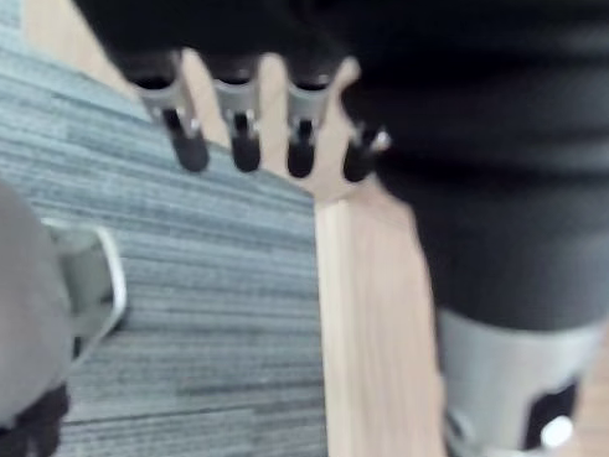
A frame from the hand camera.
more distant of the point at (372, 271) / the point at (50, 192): The point at (372, 271)
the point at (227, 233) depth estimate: 0.526 meters
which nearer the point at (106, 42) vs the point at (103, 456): The point at (106, 42)
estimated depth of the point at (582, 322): 0.046 meters
